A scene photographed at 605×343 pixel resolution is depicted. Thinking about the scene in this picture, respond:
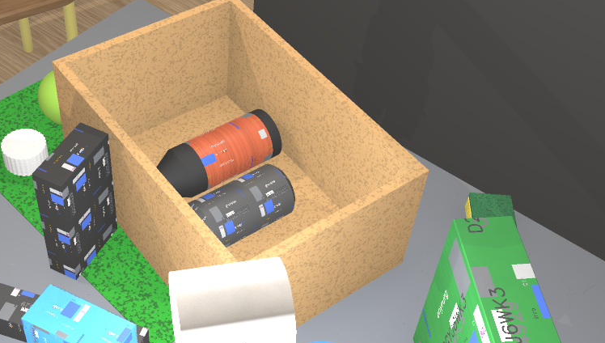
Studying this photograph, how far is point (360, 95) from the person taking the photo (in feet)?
5.700

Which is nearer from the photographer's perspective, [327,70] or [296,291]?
[296,291]

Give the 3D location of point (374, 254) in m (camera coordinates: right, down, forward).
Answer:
(0.085, 0.097, 1.044)

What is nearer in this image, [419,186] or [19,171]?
[419,186]

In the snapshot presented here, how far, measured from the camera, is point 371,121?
103.6 cm

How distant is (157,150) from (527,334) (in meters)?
0.595

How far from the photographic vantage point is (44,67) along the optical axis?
1.302m

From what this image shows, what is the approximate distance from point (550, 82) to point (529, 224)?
14.11 inches

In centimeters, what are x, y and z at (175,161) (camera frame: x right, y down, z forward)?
(-15.8, -1.3, 110.6)

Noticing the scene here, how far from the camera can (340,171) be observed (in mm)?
1122

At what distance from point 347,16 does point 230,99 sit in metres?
0.441

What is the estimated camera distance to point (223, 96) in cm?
128.7

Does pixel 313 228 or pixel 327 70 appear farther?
pixel 327 70

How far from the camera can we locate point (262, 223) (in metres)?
1.089

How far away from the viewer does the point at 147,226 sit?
3.368 ft

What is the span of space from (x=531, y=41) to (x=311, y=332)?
66.0cm

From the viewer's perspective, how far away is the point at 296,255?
3.009 feet

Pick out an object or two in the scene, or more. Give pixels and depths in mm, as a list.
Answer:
- jar [246,204]: 1069 mm
- cap [23,151]: 1142 mm
- box [76,200]: 975 mm
- bottle [221,154]: 1125 mm
